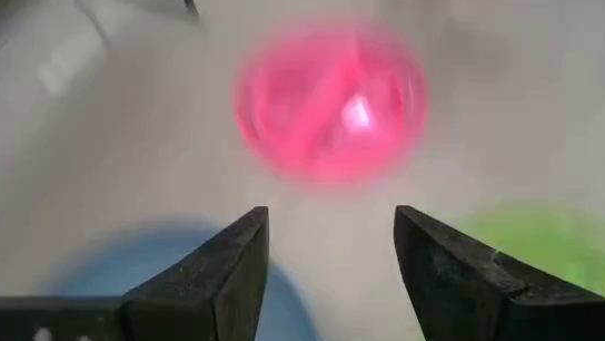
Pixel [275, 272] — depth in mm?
266
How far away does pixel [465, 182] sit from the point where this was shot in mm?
289
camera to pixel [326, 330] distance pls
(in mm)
247
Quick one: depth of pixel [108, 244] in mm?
281
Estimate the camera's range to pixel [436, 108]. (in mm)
320
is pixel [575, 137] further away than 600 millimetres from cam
No
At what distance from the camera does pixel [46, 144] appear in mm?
325
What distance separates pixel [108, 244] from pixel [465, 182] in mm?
287
